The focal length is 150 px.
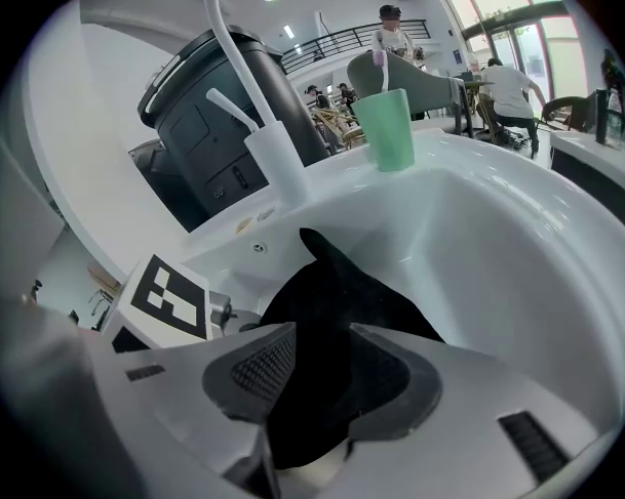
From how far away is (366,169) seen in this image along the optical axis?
0.670ft

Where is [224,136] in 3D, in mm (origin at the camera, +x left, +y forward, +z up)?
(286, 392, 357)

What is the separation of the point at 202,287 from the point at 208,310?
0.022 metres

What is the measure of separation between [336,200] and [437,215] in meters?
0.134

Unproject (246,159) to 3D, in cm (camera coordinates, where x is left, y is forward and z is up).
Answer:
(21.8, 44.5, 29.4)

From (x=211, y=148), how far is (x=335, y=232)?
0.522 metres

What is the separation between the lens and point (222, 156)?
432mm

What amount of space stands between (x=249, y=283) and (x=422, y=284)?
306 millimetres

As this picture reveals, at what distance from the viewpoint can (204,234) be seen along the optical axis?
0.360 meters

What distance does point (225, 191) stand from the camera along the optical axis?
514mm

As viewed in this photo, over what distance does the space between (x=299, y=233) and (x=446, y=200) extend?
0.198m

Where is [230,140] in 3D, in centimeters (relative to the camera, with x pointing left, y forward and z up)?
(26.6, 40.2, 34.4)

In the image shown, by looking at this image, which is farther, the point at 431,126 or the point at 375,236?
the point at 431,126

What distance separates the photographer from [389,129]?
132 millimetres

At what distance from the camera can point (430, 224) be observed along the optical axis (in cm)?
17.5

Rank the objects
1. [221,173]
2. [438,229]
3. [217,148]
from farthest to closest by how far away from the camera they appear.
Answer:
[221,173]
[217,148]
[438,229]

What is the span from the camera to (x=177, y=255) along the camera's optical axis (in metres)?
0.387

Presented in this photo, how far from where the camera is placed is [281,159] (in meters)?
0.176

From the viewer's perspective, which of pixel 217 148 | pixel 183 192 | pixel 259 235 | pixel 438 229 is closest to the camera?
pixel 438 229

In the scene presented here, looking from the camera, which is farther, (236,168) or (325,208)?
(236,168)

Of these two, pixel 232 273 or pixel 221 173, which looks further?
pixel 221 173

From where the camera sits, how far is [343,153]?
0.231 m

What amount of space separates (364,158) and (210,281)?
37.5 centimetres
